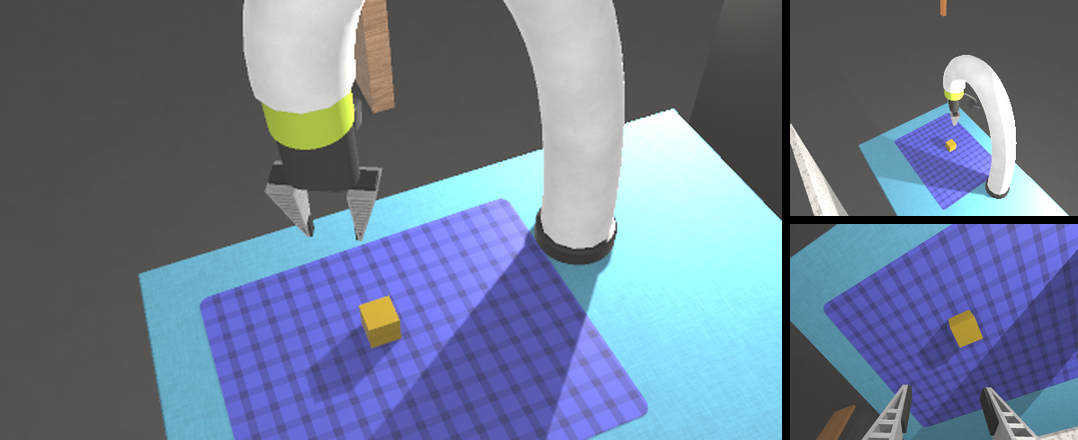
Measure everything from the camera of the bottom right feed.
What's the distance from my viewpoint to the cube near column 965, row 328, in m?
Maybe 0.187 meters.
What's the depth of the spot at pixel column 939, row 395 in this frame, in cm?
Looks like 28.1 centimeters.
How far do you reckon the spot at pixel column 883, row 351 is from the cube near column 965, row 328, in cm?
14.0 centimeters or so.
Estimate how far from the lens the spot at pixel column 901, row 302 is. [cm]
The depth is 20.8 centimeters.
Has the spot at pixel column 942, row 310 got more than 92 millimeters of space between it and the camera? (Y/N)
Y
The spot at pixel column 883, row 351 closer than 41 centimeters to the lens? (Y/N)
Y
